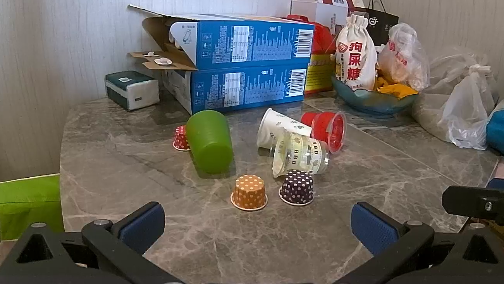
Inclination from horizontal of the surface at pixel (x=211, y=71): 83°
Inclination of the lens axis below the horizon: 28°
